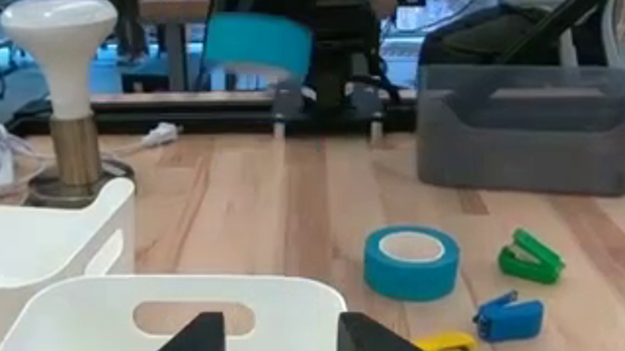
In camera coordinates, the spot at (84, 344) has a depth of 280 millimetres.
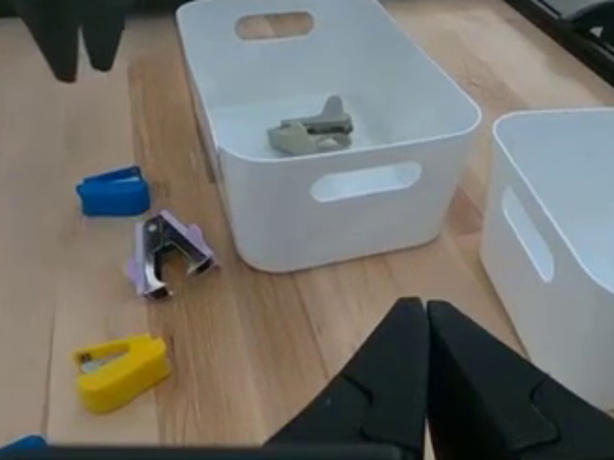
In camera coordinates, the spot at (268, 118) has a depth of 457 millimetres.
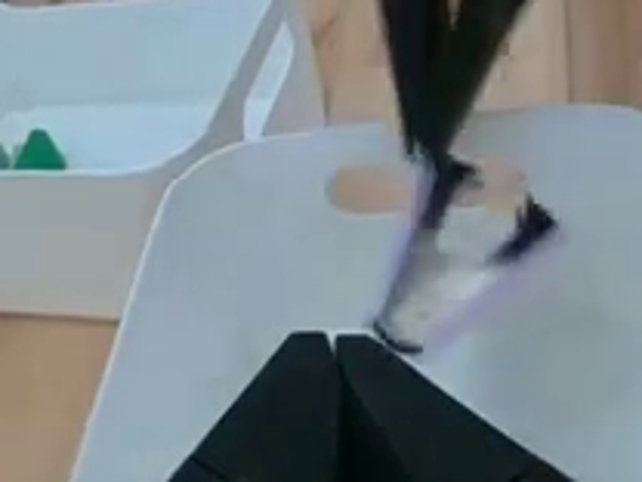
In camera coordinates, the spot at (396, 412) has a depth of 85 millimetres.
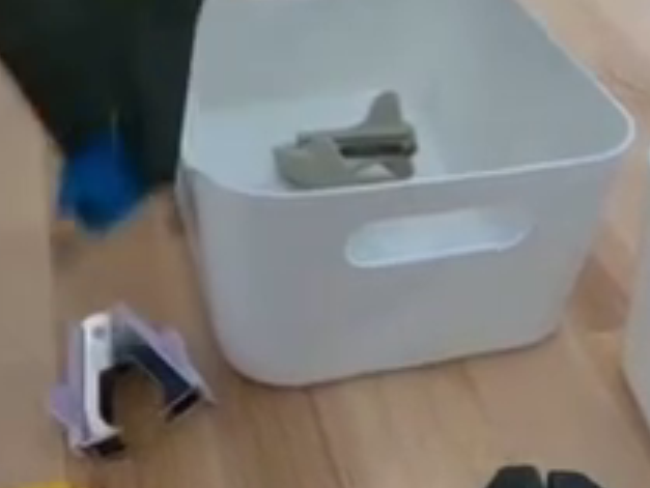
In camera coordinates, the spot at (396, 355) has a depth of 331 millimetres.
